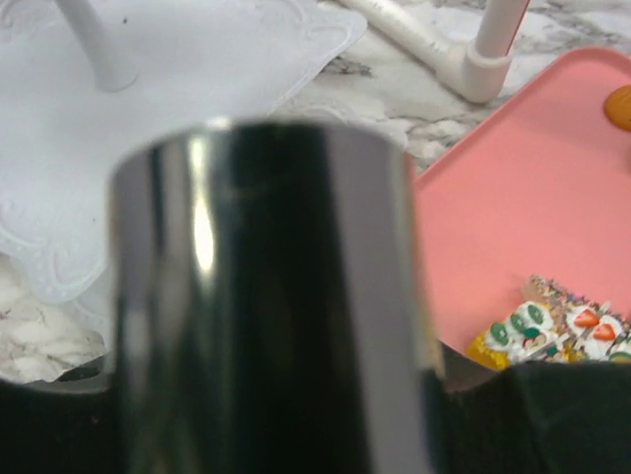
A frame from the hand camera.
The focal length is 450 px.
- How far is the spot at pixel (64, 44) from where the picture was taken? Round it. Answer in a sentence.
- In camera coordinates, the spot at pixel (64, 44) has a depth of 25 centimeters.
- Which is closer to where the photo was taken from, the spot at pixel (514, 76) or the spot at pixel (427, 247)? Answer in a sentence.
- Between the spot at pixel (427, 247) and the spot at pixel (514, 76), the nearer to the camera turns out to be the spot at pixel (427, 247).
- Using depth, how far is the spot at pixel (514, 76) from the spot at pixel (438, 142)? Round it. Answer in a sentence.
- Going straight from the spot at pixel (514, 76) to the spot at pixel (438, 142) covers 9 centimeters.
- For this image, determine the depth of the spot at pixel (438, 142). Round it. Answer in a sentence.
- Measured from the camera, the spot at pixel (438, 142) is 35 centimeters away.
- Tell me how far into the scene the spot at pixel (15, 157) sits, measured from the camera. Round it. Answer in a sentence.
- Relative to the camera, the spot at pixel (15, 157) sits at a depth of 21 centimeters.
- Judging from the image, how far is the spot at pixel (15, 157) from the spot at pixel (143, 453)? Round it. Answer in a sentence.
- As the crow flies, the spot at pixel (15, 157) to the spot at pixel (143, 453) is 18 centimeters.
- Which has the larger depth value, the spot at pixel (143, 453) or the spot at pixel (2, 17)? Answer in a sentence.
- Ranking the spot at pixel (143, 453) and the spot at pixel (2, 17) by depth, the farther comes out as the spot at pixel (2, 17).
